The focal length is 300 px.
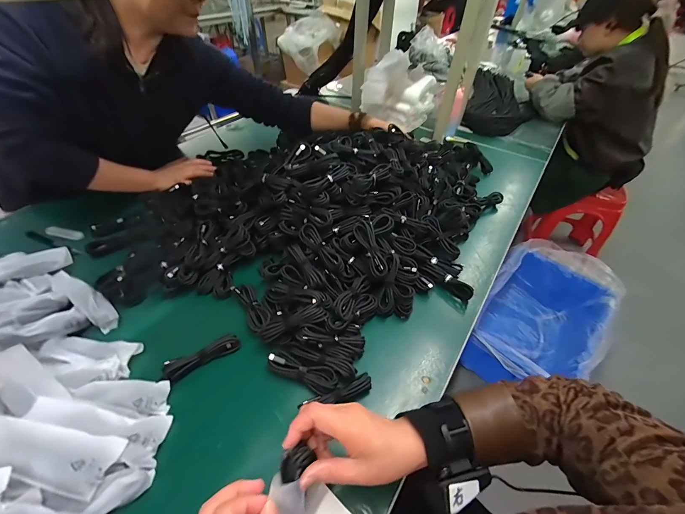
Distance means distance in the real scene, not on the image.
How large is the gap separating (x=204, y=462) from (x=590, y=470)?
0.44 meters

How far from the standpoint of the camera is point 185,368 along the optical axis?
459 mm

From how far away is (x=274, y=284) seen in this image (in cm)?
54.1

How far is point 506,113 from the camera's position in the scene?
3.536 ft

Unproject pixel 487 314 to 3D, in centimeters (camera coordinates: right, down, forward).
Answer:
(68.6, 27.3, 141.9)

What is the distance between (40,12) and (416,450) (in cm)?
86.6

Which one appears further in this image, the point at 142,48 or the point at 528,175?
the point at 528,175

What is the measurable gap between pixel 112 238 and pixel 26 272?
0.478 ft

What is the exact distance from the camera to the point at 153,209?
2.322 feet

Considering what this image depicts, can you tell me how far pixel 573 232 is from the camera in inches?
70.28

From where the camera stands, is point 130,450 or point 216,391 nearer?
point 130,450

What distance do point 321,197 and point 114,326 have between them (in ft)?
1.40

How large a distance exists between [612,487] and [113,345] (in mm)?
624

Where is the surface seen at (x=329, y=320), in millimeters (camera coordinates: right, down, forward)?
(-20, 99, 473)

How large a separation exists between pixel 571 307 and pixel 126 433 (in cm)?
164.1

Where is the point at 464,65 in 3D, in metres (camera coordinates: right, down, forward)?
(0.367, -0.575, 0.905)

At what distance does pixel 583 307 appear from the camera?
1299mm

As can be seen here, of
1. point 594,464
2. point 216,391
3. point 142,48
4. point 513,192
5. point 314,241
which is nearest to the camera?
point 594,464

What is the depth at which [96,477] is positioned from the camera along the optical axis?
34.7cm

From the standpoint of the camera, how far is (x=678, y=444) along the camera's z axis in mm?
238

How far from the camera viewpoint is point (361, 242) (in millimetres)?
539

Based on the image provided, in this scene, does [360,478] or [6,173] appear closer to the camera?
[360,478]

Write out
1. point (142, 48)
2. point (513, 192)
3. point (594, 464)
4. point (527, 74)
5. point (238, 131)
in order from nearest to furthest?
point (594, 464) < point (142, 48) < point (513, 192) < point (238, 131) < point (527, 74)
